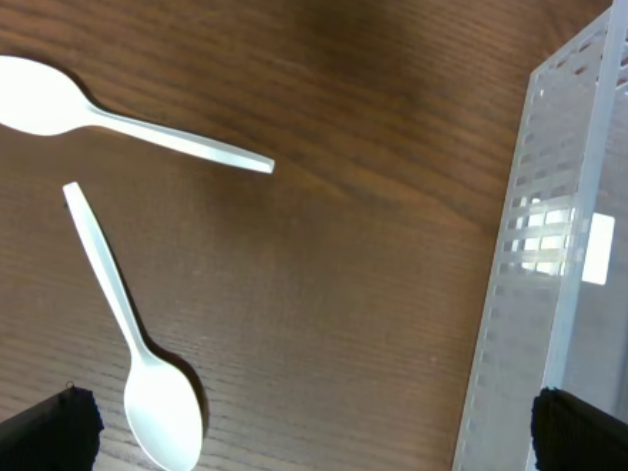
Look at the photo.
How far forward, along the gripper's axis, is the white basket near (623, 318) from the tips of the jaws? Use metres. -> 0.182m
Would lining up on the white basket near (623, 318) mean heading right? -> yes
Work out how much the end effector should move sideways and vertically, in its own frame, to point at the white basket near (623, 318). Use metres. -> right by 0.207m and down by 0.101m
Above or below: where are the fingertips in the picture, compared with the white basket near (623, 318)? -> below
